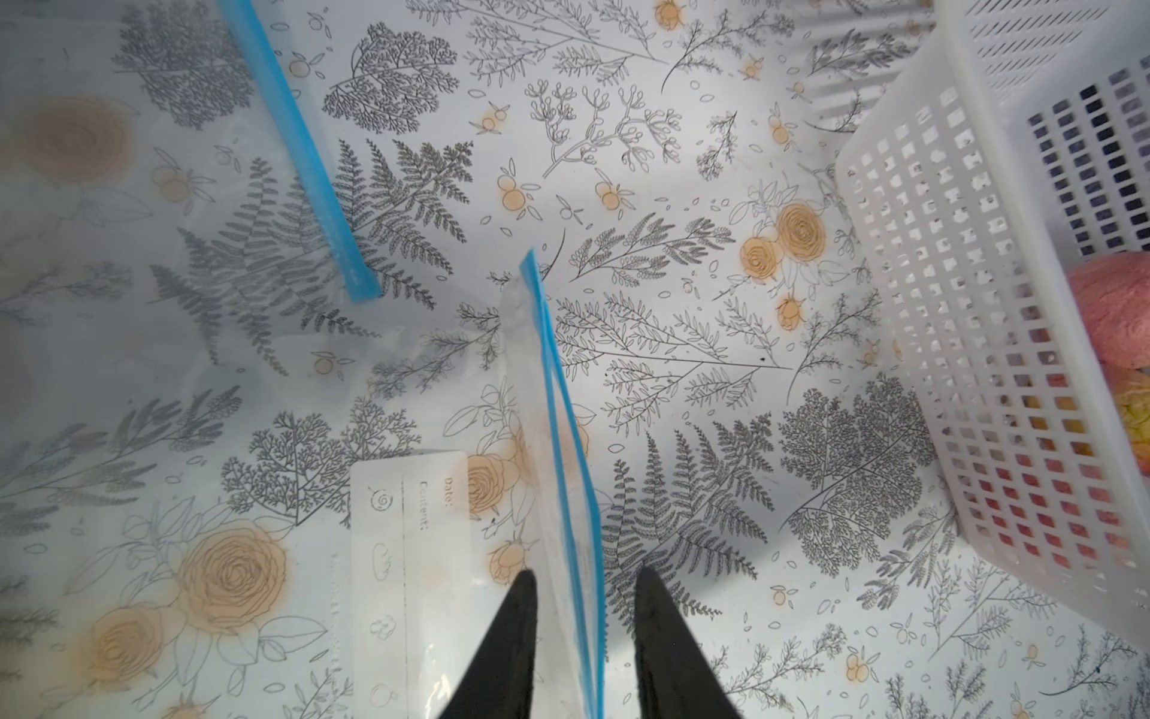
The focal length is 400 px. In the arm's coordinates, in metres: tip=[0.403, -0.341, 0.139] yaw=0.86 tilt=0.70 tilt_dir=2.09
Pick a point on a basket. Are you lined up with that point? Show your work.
Basket: pixel (992, 168)
Spot straight below the gripper: (519, 505)
Offset right in the picture ≈ 0.196 m
Offset up in the picture ≈ 0.142 m
Picture right, in the arm's axes = (cos(yaw), sin(yaw)) = (cos(0.86), sin(0.86)) = (0.652, 0.758)
Picture up, in the arm's axes = (-sin(yaw), cos(yaw)) = (-0.758, 0.652)
Move = offset right × picture right + offset up × picture up = 0.196 × (0.652, 0.758) + 0.142 × (-0.758, 0.652) = (0.020, 0.241) m
New position = tip + move = (0.403, -0.341) + (0.020, 0.241) = (0.423, -0.100) m
Distance to move = √(0.020² + 0.241²) = 0.242 m
Lined up (within 0.02 m)? 0.242 ≥ 0.02, so no
